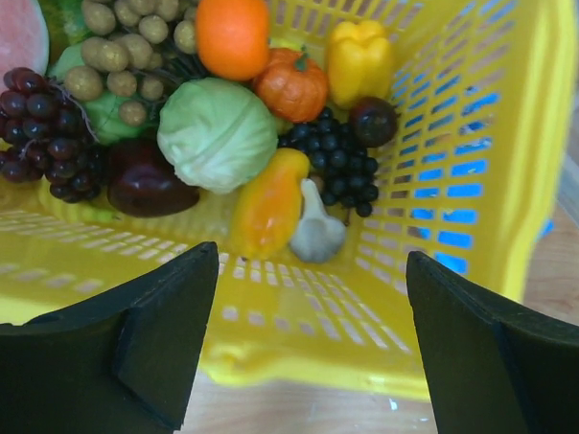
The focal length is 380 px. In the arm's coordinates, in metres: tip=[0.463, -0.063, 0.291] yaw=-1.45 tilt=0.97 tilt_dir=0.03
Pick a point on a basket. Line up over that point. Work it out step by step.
Basket: pixel (479, 166)
Where the gripper would land: (283, 246)
Offset right in the image: about 0.116 m
Offset up in the image: about 0.055 m
Image right, in the arm's axes = (cos(yaw), sin(yaw)) = (cos(-1.45), sin(-1.45)) = (0.121, -0.993)
Image up, in the arm's axes = (-sin(yaw), cos(yaw)) = (0.993, 0.121)
Move = offset right * image right + offset up * image up = 0.116 * (0.121, -0.993) + 0.055 * (0.993, 0.121) = (0.069, -0.109) m
Target = tip + move = (0.463, -0.063) + (0.069, -0.109) = (0.532, -0.172) m
Distance to move = sqrt(0.069^2 + (-0.109)^2) = 0.129 m
Lined up before the move (within 0.02 m)? 0.129 >= 0.02, so no
